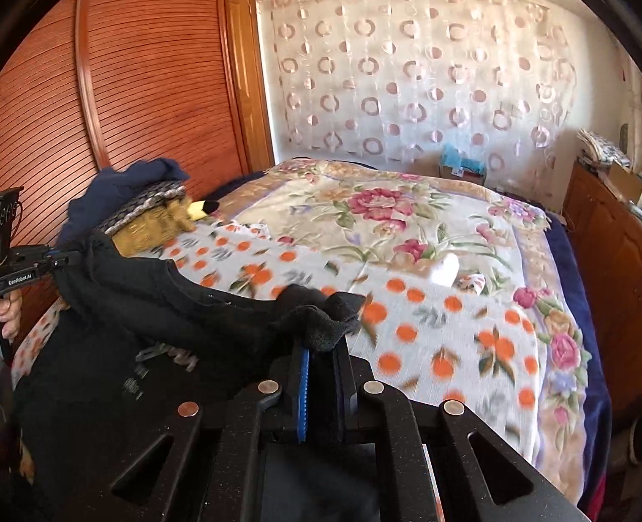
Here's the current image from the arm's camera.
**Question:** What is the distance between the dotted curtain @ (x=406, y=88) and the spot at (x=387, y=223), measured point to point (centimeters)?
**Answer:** about 128.2 cm

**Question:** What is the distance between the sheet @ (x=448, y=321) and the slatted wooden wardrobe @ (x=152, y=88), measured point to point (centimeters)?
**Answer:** about 115.8 cm

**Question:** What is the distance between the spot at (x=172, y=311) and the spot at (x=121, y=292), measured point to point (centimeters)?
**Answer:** about 6.2 cm

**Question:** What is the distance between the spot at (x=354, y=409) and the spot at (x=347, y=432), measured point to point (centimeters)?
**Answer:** about 0.8 cm

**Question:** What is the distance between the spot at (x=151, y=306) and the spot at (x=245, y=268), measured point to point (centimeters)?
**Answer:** about 16.3 cm

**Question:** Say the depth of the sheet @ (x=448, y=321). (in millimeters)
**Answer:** about 236 mm

